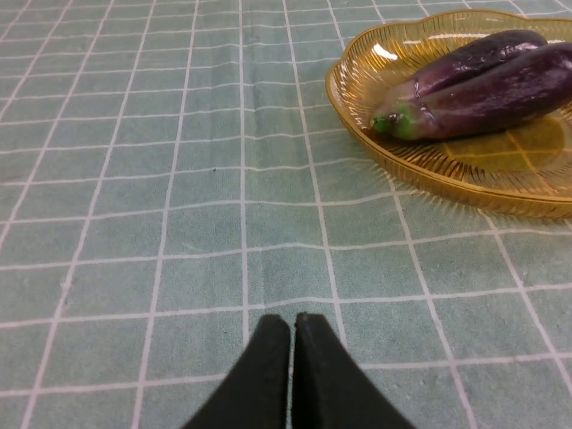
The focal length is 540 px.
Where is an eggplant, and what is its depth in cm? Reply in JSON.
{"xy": [532, 85], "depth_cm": 36.7}
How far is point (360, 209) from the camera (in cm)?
33.2
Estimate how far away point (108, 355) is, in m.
0.26
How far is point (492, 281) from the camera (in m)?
0.28
